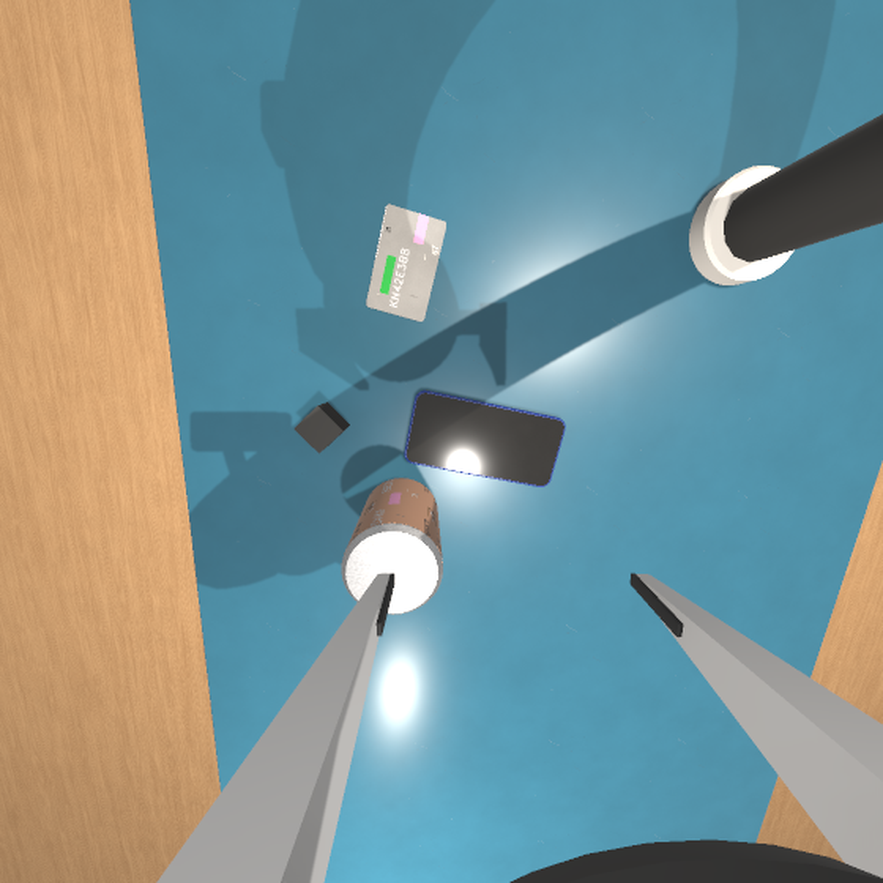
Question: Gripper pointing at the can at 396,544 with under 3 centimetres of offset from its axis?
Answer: No.

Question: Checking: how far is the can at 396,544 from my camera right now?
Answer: Roughly 23.9 centimetres from the viewpoint.

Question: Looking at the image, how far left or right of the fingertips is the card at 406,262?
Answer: Roughly 6.5 centimetres left.

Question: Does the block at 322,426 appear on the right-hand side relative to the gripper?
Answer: No.

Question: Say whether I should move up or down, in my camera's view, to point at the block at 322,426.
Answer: Needs to go up.

